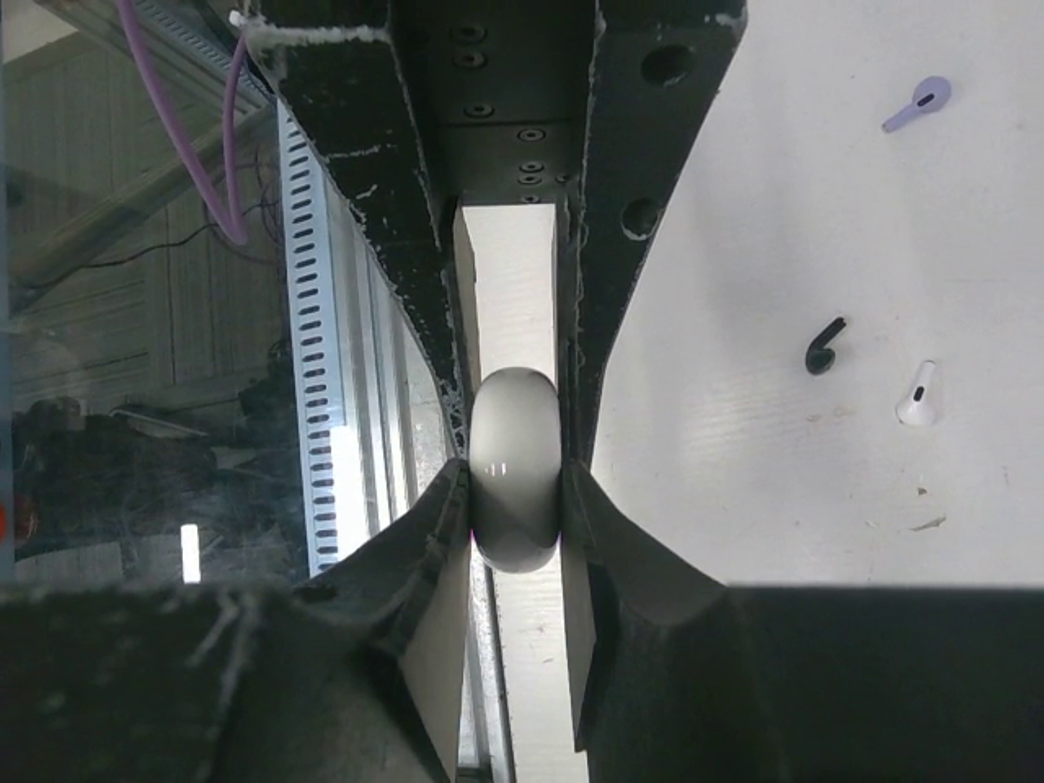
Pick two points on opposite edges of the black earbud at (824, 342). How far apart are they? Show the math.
True size: about 2.7 cm
Endpoints: (815, 373), (830, 324)
Apparent size = sqrt((830 - 815)^2 + (373 - 324)^2) = 51 px
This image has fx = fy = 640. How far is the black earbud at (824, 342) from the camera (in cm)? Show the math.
Depth = focal length * true size / apparent size = 640 * 2.7 / 51 = 33.9 cm
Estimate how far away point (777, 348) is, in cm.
33.7
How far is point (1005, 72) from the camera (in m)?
0.312
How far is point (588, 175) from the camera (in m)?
0.113
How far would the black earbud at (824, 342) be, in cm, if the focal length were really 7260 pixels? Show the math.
Depth = focal length * true size / apparent size = 7260 * 2.7 / 51 = 384.4 cm
